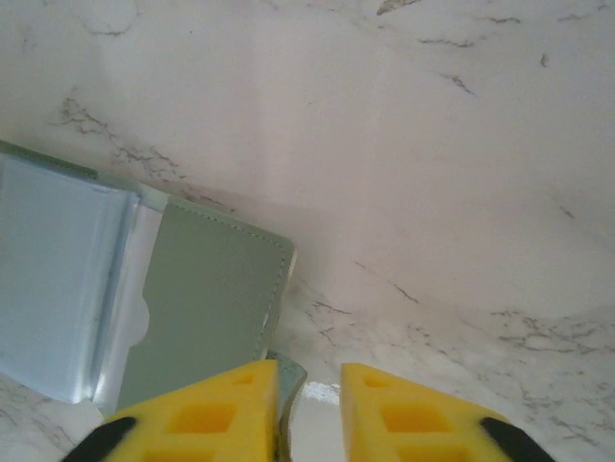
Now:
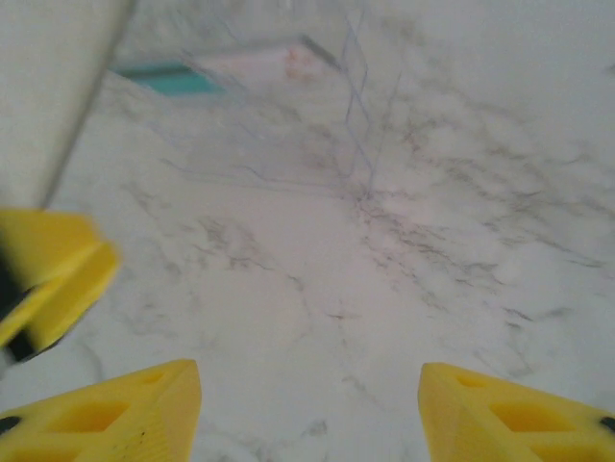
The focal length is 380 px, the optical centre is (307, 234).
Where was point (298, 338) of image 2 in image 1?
out of view
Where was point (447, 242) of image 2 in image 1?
out of view
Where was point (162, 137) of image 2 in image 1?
out of view
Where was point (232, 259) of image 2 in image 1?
out of view
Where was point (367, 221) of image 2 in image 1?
out of view
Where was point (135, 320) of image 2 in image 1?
out of view
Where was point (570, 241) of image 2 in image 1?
out of view
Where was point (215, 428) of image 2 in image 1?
out of view
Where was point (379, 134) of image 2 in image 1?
out of view
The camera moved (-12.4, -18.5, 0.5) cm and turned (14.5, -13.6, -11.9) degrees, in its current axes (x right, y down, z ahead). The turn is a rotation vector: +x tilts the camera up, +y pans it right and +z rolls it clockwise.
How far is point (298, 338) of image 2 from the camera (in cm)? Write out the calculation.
In image 1: out of view, so can't triangulate
Estimated depth ~ 26.5 cm
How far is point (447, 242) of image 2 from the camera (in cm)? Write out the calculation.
In image 1: out of view, so can't triangulate
Estimated depth ~ 23.0 cm
